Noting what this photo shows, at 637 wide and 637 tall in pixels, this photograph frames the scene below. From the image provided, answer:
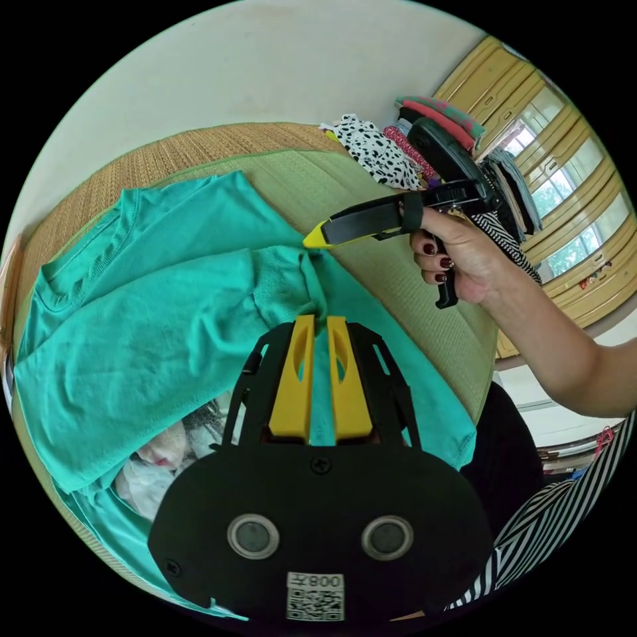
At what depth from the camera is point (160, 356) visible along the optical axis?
12.5cm

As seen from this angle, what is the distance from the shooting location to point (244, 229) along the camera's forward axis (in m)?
0.217

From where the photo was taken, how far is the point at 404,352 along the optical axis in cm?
23.0

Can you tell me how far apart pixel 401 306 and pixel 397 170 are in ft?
1.684

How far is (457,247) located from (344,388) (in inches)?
5.53

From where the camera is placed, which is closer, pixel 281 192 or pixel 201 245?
pixel 201 245

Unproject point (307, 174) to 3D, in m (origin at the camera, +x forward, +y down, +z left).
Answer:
(0.324, -0.320, 0.031)

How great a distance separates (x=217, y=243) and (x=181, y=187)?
0.533ft

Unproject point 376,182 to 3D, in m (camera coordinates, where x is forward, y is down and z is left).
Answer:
(0.426, -0.401, -0.154)

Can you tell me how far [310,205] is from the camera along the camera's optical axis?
284 millimetres

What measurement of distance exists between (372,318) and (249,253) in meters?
0.161

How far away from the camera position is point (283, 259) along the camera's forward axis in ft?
0.638

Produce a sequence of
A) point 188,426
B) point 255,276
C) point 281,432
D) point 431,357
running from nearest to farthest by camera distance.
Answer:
point 281,432 → point 188,426 → point 255,276 → point 431,357

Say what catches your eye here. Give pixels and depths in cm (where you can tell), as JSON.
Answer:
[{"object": "ribbed cuff", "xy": [285, 282], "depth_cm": 18.6}, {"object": "spotted garment", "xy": [375, 156]}, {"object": "cyan long-sleeve shirt", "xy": [166, 298], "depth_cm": 14.2}, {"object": "green woven mat", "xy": [371, 199]}]

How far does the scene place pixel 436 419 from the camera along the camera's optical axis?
0.217 metres

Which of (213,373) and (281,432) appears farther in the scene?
(213,373)

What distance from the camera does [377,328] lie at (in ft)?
0.745

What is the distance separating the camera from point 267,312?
0.568 feet
